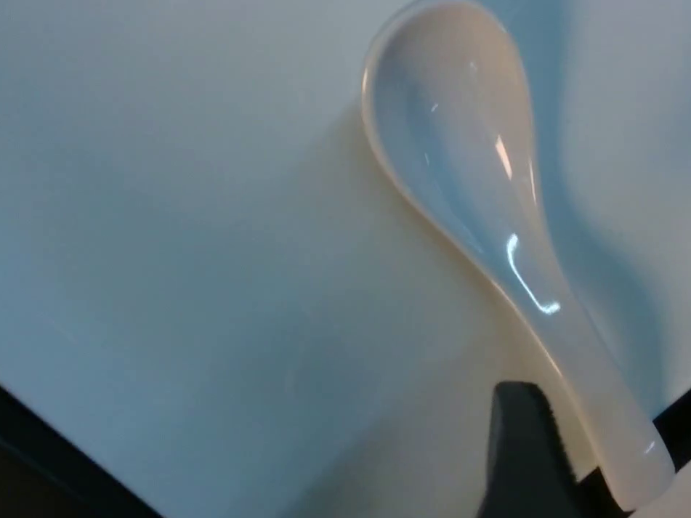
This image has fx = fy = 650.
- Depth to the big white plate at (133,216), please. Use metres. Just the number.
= 0.161
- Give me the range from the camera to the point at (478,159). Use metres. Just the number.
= 0.161
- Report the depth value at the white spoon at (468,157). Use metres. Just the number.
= 0.161
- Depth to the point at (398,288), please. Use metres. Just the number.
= 0.168
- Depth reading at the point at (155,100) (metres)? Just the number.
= 0.156
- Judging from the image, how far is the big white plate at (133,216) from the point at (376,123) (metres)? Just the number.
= 0.062
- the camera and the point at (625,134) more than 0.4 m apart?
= no
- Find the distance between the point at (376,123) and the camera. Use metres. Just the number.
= 0.154
